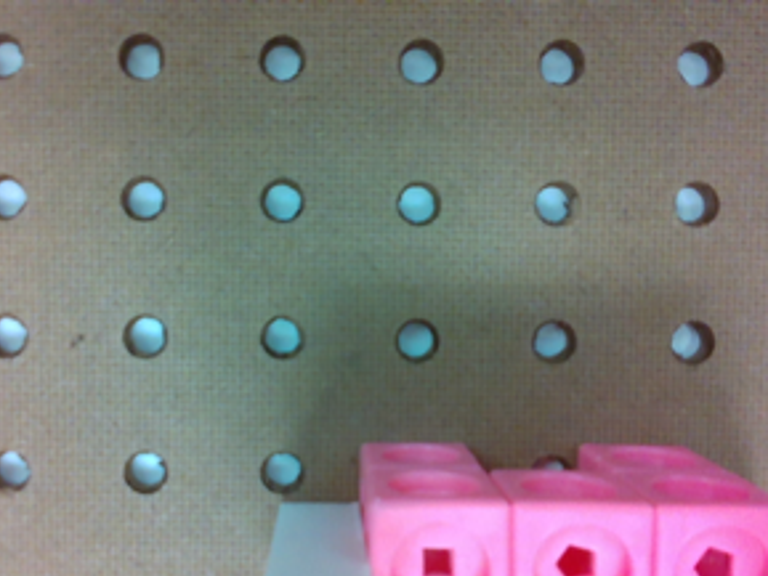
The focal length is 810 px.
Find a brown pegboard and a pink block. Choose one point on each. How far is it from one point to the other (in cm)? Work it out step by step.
Brown pegboard: at (490, 134), depth ≈ 14.6 cm
Pink block: at (580, 526), depth ≈ 11.0 cm
Offset across the image ≈ 6.1 cm
Depth offset = 14.6 − 11.0 = 3.6 cm
Total distance = √(offset across the image² + depth offset²) = √(6.1² + 3.6²) = 7.1 cm
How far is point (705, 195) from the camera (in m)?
0.149
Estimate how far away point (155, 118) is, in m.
0.144
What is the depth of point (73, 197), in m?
0.145
